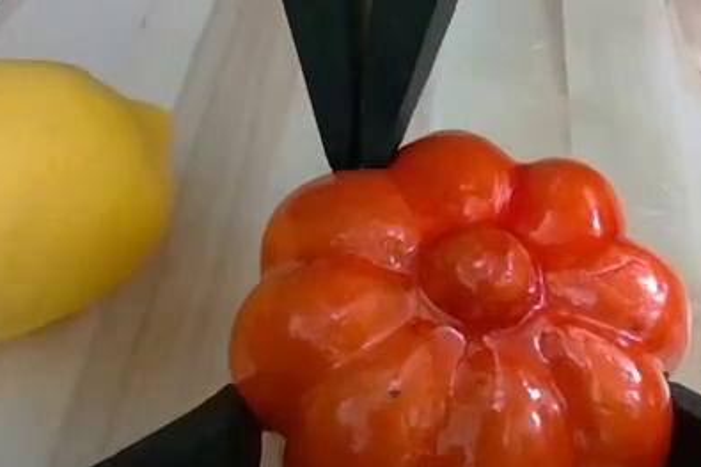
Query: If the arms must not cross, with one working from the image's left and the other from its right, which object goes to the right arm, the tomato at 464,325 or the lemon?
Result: The tomato.
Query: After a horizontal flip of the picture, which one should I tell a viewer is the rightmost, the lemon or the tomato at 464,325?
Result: The lemon.
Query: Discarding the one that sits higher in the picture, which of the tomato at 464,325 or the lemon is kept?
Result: The tomato.
